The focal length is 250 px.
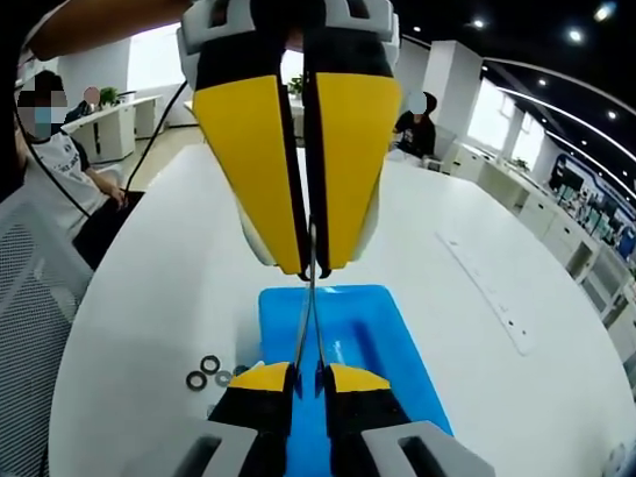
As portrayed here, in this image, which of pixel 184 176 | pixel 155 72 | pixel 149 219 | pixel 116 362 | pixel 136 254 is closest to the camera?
pixel 116 362

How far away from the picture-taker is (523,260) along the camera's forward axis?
46.6 centimetres

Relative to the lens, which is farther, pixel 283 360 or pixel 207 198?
pixel 207 198

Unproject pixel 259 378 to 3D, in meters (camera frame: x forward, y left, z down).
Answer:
(0.083, 0.023, 0.055)

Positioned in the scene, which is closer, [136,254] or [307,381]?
[307,381]

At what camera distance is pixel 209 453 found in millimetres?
42

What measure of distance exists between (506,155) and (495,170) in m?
2.754

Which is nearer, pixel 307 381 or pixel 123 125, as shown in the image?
pixel 307 381

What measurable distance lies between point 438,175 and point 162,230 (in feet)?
3.082

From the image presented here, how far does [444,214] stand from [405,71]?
4401mm

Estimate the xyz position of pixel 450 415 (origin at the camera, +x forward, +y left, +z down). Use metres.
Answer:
(0.168, -0.133, 0.171)

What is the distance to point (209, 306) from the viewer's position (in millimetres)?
233

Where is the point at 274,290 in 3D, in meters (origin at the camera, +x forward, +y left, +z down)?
(0.200, 0.036, 0.043)

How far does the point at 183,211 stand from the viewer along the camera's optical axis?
36.5 centimetres

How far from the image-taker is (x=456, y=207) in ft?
2.011

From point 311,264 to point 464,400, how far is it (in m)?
0.256

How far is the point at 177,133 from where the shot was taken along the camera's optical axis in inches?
139.83

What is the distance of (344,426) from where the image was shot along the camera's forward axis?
0.058 metres

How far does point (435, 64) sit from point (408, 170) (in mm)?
3936

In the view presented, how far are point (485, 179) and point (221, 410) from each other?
3.231 meters

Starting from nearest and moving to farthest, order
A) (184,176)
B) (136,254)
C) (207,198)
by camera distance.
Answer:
1. (136,254)
2. (207,198)
3. (184,176)

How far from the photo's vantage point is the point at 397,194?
577mm

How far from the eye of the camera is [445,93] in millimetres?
3233
